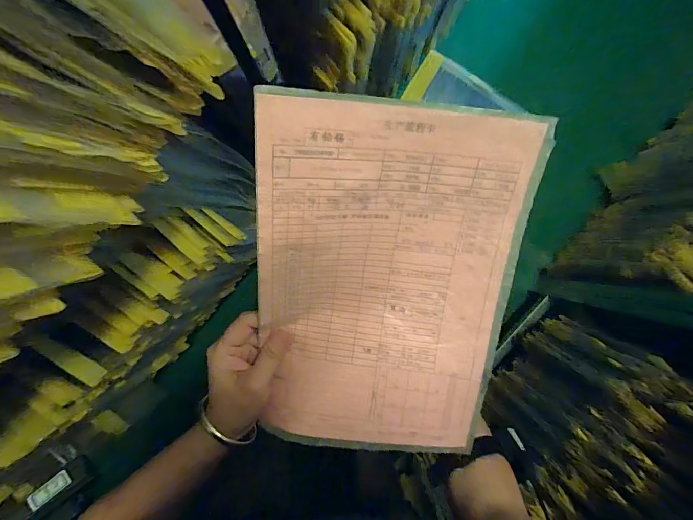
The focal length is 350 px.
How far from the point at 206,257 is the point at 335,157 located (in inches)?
14.85

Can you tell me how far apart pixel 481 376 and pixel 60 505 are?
37.5cm

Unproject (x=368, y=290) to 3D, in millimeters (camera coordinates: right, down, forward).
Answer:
(19, 27, 313)

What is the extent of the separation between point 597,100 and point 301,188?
1.481 meters

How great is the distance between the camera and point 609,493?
1.766 ft

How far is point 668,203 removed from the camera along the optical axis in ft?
2.975

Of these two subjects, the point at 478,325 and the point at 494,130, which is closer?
the point at 494,130

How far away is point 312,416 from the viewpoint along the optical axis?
32.5 cm

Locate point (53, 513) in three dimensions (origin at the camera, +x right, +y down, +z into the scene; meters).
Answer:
(-0.241, 0.208, 0.294)

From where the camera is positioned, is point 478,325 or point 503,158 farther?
point 478,325

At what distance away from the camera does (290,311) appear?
0.313m

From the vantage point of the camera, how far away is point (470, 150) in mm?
260

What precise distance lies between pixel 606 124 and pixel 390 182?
1415 mm

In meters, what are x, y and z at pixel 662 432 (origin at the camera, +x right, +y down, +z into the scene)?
(0.511, 0.278, 0.554)

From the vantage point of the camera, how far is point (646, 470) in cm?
52.2

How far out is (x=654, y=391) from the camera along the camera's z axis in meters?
0.580

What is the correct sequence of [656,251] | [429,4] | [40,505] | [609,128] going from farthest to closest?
1. [609,128]
2. [656,251]
3. [429,4]
4. [40,505]

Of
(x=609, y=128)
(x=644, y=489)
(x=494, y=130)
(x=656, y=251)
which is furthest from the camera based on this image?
(x=609, y=128)

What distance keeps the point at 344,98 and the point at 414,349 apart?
0.706ft

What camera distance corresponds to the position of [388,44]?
1.977 feet

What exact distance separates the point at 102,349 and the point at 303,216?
423 mm

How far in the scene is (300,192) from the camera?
0.250m

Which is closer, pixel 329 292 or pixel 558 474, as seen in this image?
pixel 329 292
